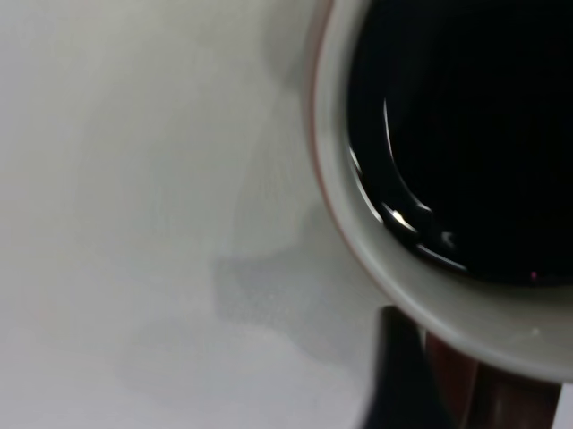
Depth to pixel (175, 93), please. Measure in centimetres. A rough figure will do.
18
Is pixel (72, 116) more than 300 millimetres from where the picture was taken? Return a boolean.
false
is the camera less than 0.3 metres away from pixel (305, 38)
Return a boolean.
true
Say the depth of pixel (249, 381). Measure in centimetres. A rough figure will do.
21
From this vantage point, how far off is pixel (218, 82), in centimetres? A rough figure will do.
18
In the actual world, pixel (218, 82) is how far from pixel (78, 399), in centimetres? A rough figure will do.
14
